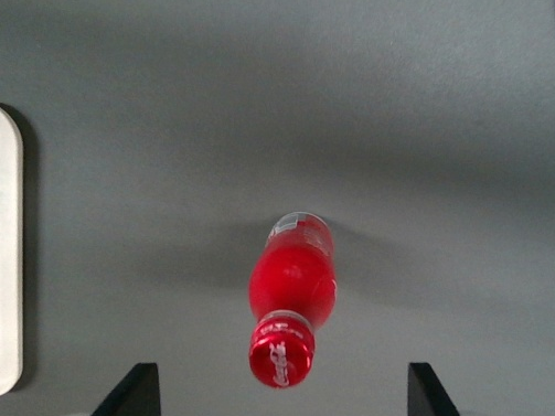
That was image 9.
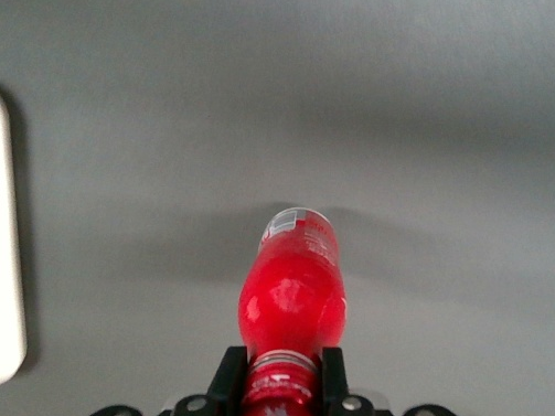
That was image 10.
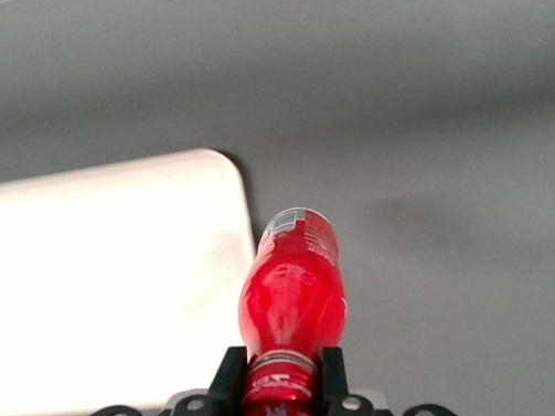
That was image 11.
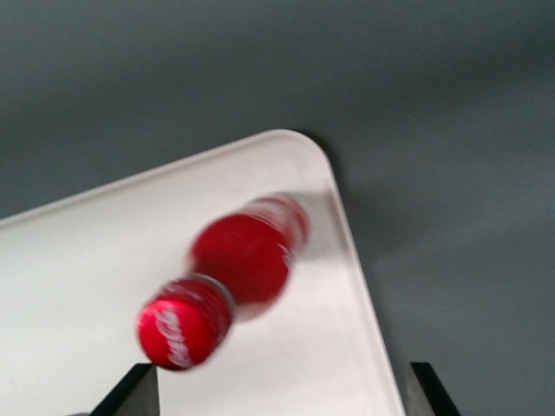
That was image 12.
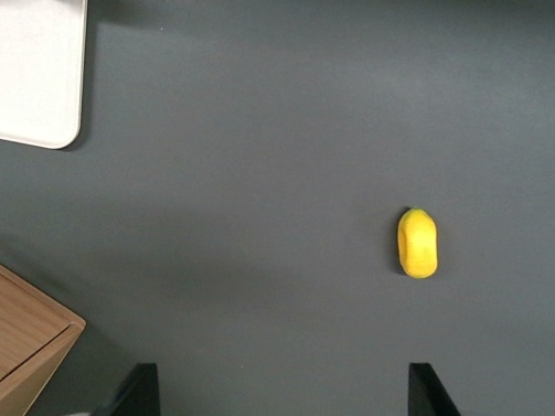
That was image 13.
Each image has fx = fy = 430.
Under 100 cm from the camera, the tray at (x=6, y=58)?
yes
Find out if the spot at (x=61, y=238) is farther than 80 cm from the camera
no
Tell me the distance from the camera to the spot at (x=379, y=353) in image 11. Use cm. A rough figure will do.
around 43 cm
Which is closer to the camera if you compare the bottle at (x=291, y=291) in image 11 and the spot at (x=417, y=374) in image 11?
the bottle at (x=291, y=291) in image 11
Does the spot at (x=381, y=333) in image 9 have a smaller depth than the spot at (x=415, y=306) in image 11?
yes
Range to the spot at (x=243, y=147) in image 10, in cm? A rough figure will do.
around 33 cm
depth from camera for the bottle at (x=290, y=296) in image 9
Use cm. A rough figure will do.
around 21 cm
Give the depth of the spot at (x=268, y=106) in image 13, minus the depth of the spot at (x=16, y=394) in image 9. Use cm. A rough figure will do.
11 cm
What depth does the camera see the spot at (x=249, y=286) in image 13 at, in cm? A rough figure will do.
around 56 cm
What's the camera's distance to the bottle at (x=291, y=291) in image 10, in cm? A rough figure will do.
around 17 cm
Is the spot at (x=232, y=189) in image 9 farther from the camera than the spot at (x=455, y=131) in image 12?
yes
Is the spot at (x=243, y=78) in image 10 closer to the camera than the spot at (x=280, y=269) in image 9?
no
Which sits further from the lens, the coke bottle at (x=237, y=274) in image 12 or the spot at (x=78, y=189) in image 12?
the spot at (x=78, y=189) in image 12
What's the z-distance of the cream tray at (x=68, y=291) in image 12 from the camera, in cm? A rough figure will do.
around 34 cm
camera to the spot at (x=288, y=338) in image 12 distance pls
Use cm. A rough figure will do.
around 32 cm
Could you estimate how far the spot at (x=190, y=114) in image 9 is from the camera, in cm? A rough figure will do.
around 34 cm
